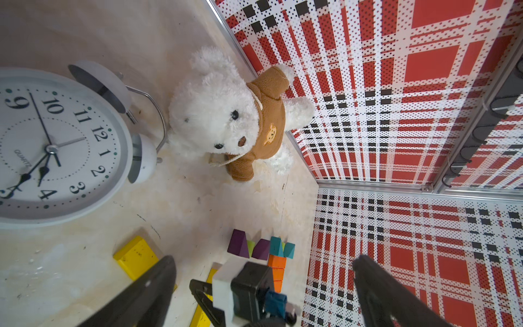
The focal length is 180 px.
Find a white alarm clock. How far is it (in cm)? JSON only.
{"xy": [66, 143], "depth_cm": 14.1}
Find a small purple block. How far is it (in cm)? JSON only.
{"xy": [260, 252], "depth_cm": 42.6}
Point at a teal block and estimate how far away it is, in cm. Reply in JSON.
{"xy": [276, 247], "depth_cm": 48.5}
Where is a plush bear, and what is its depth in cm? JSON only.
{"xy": [231, 117], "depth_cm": 23.6}
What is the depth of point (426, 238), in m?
0.686
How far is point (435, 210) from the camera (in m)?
0.708
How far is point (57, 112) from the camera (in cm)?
13.7
